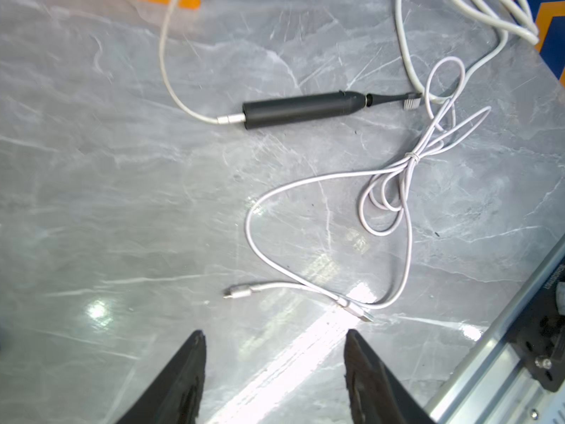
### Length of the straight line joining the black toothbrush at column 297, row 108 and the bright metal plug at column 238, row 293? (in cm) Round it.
18

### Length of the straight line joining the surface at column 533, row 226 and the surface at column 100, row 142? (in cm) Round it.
50

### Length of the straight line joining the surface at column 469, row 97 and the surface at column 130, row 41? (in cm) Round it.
42

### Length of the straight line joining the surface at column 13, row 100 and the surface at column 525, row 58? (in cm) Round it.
64

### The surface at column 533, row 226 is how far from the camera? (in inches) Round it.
12

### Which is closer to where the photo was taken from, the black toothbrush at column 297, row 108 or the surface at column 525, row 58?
black toothbrush at column 297, row 108

